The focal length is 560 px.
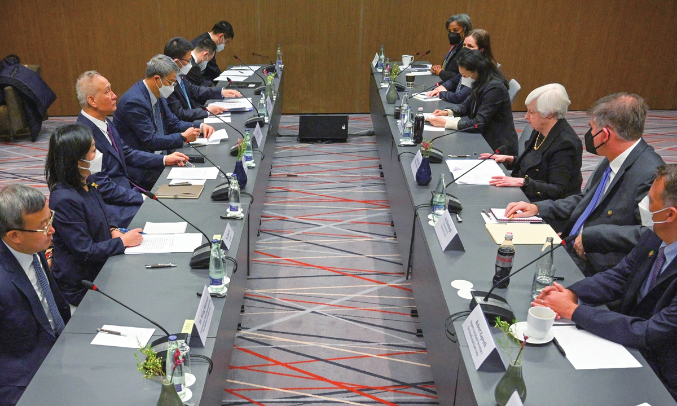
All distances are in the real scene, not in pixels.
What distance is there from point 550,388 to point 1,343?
6.35ft

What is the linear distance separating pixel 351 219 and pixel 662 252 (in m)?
2.84

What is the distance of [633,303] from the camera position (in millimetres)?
2275

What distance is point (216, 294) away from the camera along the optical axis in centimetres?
240

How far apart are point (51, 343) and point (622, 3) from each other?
7.84 m

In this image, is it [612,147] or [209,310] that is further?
[612,147]

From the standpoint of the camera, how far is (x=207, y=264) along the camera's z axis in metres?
2.54

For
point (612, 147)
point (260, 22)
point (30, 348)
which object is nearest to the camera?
point (30, 348)

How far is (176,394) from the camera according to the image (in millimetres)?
1673

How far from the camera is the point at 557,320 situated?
2.19 m

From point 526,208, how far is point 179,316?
1.88 m

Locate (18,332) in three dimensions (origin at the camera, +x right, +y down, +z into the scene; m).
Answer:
(-1.17, 0.48, 2.06)

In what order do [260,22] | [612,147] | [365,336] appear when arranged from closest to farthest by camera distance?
[612,147]
[365,336]
[260,22]

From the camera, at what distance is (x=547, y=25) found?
291 inches

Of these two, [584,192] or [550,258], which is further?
[584,192]

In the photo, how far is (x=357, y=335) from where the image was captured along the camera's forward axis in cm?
335

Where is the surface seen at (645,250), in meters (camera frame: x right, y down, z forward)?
(1.24, 0.19, 2.27)

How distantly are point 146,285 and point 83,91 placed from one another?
156 centimetres

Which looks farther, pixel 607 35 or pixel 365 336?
pixel 607 35

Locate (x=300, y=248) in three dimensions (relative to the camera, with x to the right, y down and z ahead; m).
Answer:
(-0.29, 0.35, 4.30)

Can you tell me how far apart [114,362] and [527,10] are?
695cm

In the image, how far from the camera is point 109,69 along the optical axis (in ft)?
23.8

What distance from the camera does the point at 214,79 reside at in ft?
20.4
